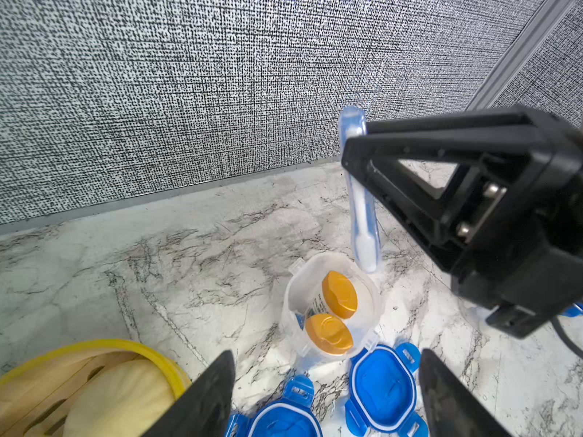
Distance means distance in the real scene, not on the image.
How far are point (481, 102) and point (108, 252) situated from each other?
82.4cm

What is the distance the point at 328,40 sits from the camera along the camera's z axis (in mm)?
354

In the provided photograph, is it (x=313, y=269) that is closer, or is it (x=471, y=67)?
(x=313, y=269)

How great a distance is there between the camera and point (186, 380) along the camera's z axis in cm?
24.4

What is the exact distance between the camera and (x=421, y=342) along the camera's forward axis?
0.318 metres

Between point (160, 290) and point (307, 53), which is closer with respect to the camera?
point (160, 290)

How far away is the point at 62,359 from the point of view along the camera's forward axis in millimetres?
221

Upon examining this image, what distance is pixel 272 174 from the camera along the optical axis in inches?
17.34

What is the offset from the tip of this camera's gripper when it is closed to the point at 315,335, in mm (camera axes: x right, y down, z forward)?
(8, 34, 96)

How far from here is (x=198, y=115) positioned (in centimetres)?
36.0

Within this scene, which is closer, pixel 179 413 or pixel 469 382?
pixel 179 413

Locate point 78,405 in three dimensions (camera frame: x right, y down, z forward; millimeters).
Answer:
(-156, 130, 201)

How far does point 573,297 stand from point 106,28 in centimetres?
39.3

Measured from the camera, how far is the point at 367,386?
28.2cm

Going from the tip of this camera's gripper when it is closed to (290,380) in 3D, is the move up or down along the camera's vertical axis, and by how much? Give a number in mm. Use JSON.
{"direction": "down", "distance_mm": 118}

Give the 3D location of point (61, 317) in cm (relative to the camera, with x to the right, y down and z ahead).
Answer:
(-23.6, 9.7, 28.5)

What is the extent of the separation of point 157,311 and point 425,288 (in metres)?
0.370

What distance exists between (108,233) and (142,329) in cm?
13.0

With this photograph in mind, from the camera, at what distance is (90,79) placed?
29.2 centimetres

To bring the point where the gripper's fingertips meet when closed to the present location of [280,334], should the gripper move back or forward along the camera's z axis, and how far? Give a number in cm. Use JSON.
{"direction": "forward", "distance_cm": 20.8}

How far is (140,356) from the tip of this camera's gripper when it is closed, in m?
0.211

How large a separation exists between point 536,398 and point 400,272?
240mm

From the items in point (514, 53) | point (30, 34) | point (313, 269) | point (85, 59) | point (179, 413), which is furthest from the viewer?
point (514, 53)

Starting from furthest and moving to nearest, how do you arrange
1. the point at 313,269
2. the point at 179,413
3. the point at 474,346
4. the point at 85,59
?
the point at 474,346 → the point at 85,59 → the point at 313,269 → the point at 179,413

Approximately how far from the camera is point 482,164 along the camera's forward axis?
78 mm

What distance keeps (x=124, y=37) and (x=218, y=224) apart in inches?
8.49

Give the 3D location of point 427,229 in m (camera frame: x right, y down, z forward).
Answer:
(0.060, 0.005, 0.100)
